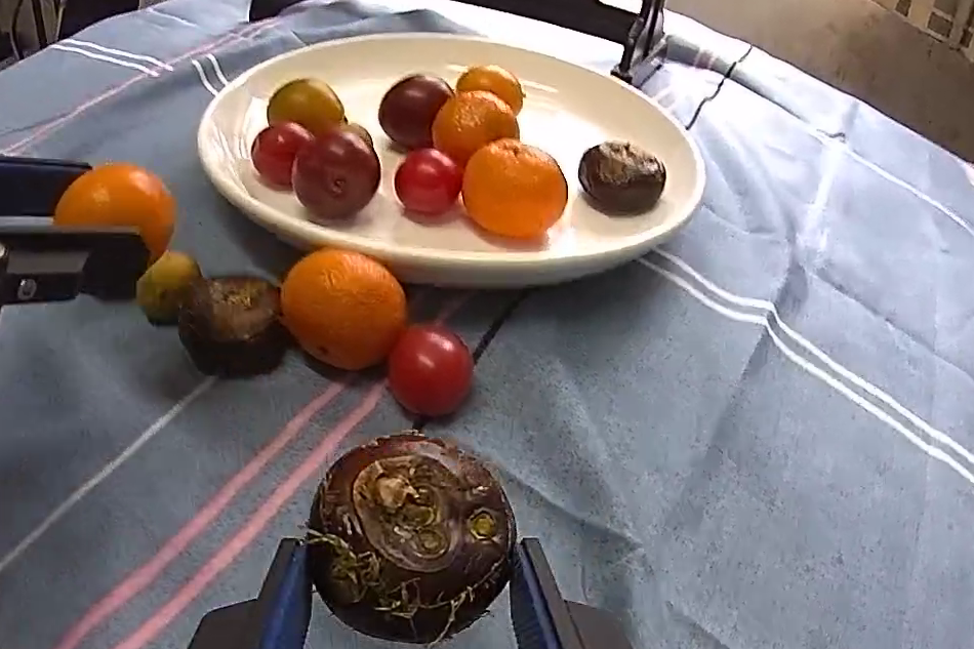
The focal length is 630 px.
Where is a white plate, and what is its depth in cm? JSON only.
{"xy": [575, 108], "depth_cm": 34.9}
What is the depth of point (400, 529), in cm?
11.4
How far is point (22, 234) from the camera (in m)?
0.124
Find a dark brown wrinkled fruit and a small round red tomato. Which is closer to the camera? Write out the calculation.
Dark brown wrinkled fruit: at (410, 538), depth ≈ 11.3 cm
Small round red tomato: at (434, 367), depth ≈ 20.2 cm
Comparison: 11.3 < 20.2
Closer: dark brown wrinkled fruit
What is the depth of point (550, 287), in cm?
25.7
